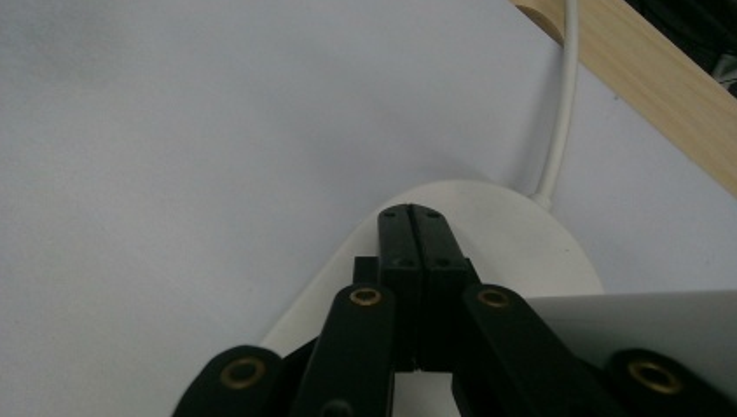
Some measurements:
What's the 3D distance the wooden edge strip at pixel <645, 81> to the spot at <105, 362>? Give it in cm. No need to be exact.
=> The spot at <105, 362> lies at a distance from the wooden edge strip at pixel <645, 81> of about 30 cm.
depth check: the wooden edge strip at pixel <645, 81> vs the spot at <563, 178>, which is farther
=> Of the wooden edge strip at pixel <645, 81> and the spot at <563, 178>, the one farther from the camera is the wooden edge strip at pixel <645, 81>.
What's the 3D distance the spot at <37, 164> to the spot at <563, 178>? Give it in cm. No need to be exact.
=> distance from the spot at <37, 164> to the spot at <563, 178> is roughly 21 cm
